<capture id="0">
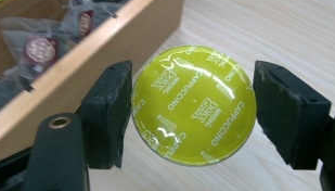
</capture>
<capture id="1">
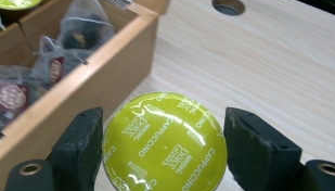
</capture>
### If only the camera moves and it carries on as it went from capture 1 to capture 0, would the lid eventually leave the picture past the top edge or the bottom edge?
the top edge

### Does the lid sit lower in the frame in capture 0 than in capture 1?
no

